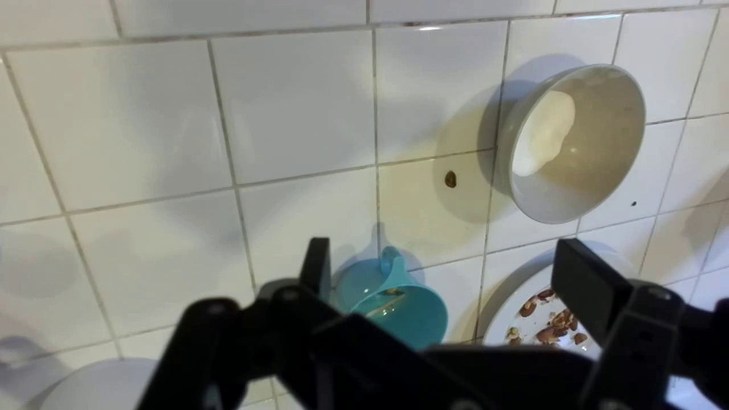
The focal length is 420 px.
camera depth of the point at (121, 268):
308 millimeters
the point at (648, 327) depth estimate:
94 millimeters
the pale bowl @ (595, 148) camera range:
361 millimeters
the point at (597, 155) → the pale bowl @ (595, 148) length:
7 millimeters
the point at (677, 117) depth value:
422 millimeters
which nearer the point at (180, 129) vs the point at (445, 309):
The point at (180, 129)
